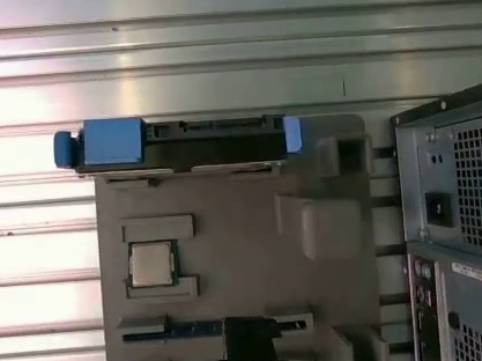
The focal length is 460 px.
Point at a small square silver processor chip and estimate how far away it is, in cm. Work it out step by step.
Location: (153, 259)
Opposite edges: (129, 265), (173, 263)
Apparent size = √((173 - 129)² + (265 - 263)²) = 44 px
Real size ≈ 3.3 cm
Depth = focal length · real size / apparent size = 460 · 3.3 / 44 = 34.5 cm
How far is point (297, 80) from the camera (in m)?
0.375
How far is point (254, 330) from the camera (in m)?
0.156
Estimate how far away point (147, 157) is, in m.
0.214
